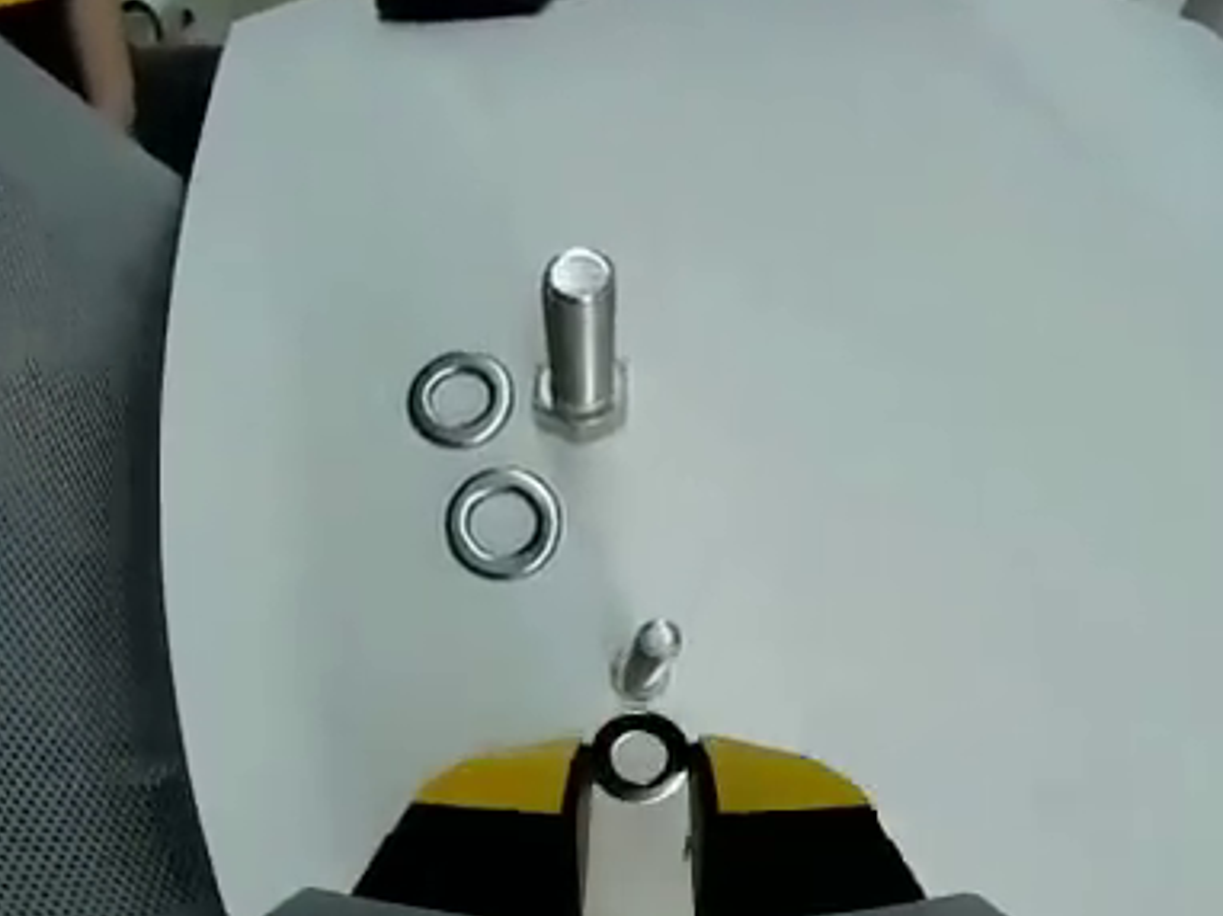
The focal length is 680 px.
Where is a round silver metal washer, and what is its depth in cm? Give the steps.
Position in the image: (501, 482)
Opposite edges: (446, 523), (561, 523)
Span in the image = 561 − 446 = 115 px
Physical span ≈ 3.6 cm
Depth = focal length × physical span ÷ span in the image = 680 × 3.6 ÷ 115 = 21.3 cm
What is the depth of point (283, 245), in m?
0.26
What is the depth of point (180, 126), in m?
0.62
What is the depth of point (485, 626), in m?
0.19
